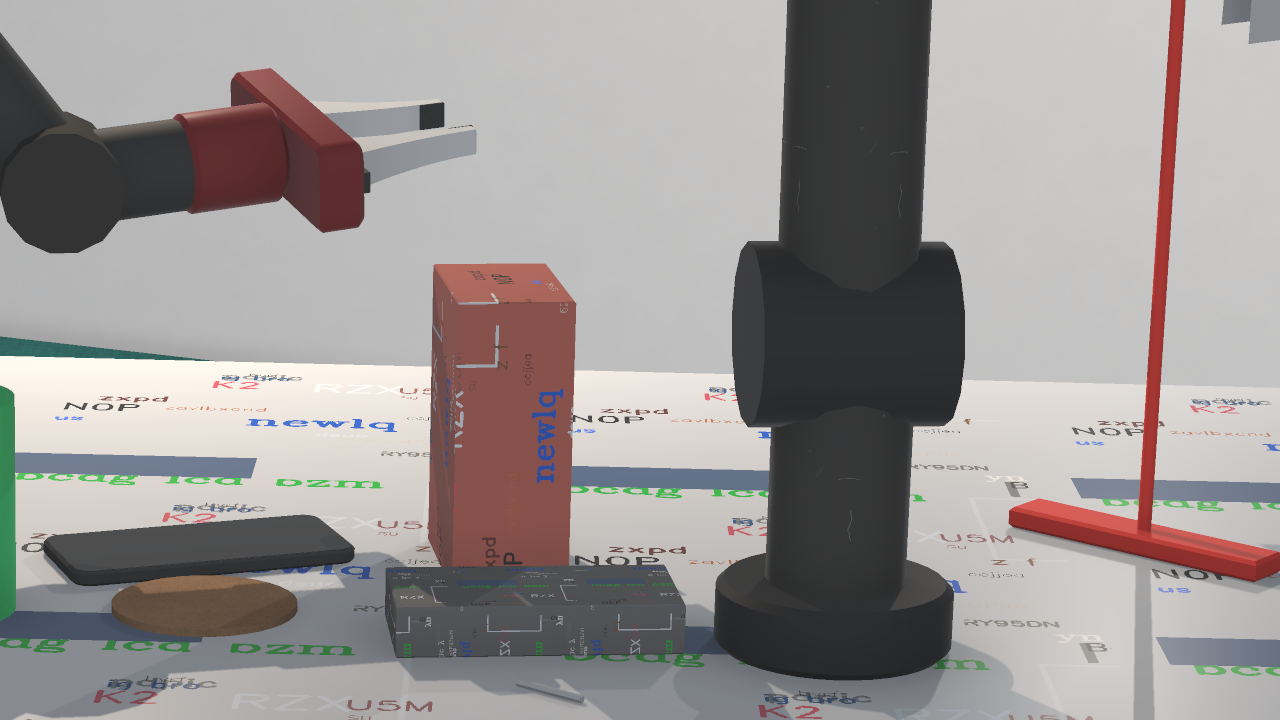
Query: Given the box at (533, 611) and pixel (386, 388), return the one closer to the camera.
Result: box at (533, 611)
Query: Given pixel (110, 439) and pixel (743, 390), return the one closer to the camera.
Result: pixel (743, 390)
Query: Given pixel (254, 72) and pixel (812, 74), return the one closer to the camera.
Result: pixel (812, 74)
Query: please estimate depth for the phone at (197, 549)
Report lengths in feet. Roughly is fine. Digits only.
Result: 6
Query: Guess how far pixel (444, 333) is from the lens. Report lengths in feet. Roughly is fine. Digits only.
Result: 6
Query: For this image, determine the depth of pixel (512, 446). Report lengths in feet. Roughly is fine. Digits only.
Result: 6
